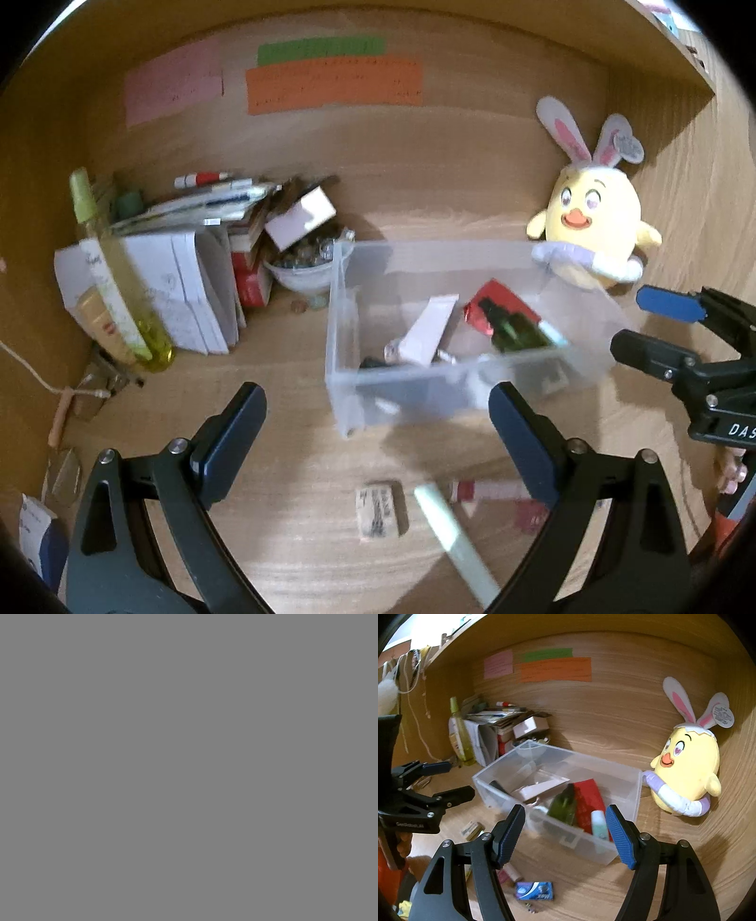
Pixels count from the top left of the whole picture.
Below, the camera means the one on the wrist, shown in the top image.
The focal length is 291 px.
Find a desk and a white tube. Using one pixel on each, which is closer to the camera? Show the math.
Desk: at (293, 543), depth ≈ 13.6 cm
White tube: at (428, 330), depth ≈ 26.6 cm
Compare the depths: 13.6 < 26.6
Answer: desk
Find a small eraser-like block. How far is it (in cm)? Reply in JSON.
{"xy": [381, 516], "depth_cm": 14.7}
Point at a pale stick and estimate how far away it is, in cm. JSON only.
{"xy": [454, 539], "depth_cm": 12.9}
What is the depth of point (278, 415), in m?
0.217
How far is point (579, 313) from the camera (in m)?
0.259
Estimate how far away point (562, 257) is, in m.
0.286
